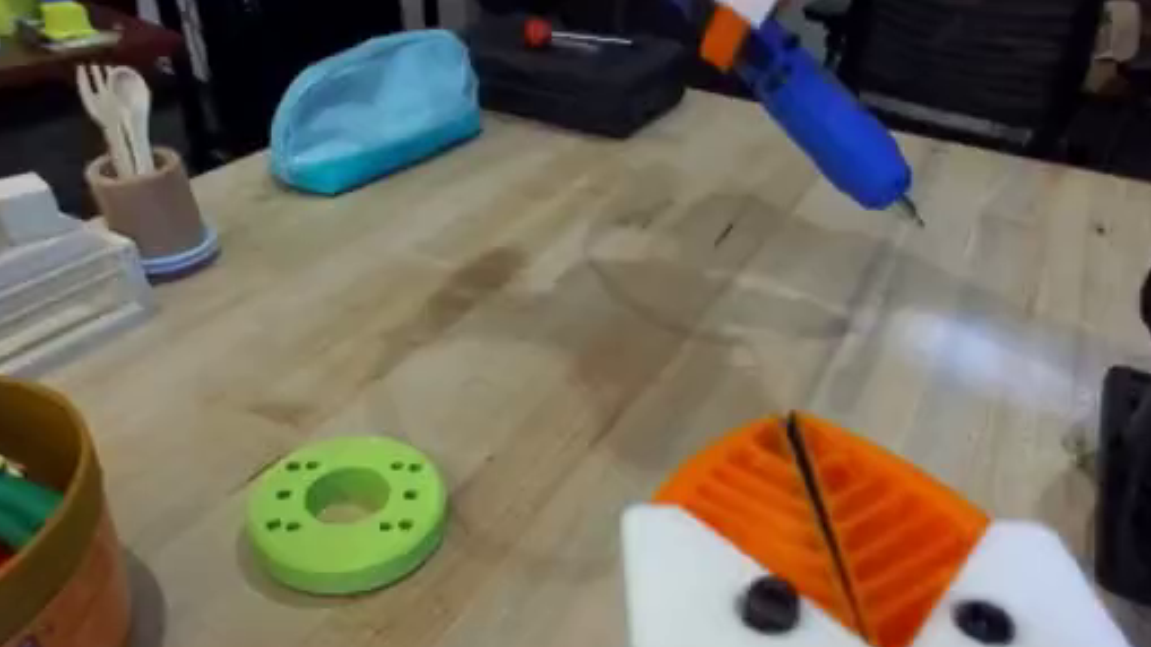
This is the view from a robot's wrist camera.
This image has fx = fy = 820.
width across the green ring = 85 millimeters
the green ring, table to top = 20 millimeters
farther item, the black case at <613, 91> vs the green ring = the black case
